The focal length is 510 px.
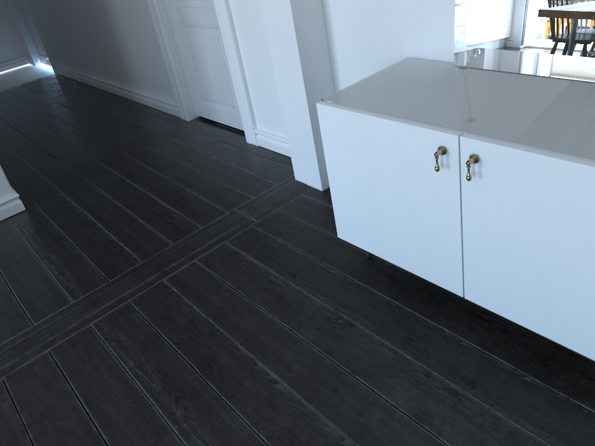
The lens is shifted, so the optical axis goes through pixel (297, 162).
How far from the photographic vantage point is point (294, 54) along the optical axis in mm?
2446

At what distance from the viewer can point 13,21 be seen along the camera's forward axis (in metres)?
7.08

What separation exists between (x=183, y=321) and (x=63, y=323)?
542 millimetres

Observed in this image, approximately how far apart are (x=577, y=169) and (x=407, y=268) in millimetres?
805

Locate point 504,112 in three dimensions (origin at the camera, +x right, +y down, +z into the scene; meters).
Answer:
(3.19, -0.76, 7.90)

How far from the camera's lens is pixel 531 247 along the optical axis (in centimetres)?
144

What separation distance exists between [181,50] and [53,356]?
8.01ft

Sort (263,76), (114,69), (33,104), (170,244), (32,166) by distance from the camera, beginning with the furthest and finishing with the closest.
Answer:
(33,104) > (114,69) > (32,166) > (263,76) > (170,244)

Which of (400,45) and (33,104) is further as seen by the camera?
(33,104)

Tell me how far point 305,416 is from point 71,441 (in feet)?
2.49

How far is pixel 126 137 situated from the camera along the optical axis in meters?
4.01

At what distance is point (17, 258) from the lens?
269cm

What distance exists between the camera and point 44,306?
229cm

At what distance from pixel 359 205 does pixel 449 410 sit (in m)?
0.75

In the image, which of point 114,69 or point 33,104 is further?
point 33,104

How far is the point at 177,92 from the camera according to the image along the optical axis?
4.02 metres

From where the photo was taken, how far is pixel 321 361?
1.75m

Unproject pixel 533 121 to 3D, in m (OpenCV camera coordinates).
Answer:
(3.68, -0.63, 8.00)

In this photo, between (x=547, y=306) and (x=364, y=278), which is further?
(x=364, y=278)

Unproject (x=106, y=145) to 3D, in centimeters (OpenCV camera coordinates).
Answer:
(-146, -13, 392)

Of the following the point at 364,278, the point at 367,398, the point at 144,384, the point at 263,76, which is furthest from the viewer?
the point at 263,76

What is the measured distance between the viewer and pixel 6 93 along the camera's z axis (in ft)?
19.6

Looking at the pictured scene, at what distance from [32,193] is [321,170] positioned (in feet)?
6.53
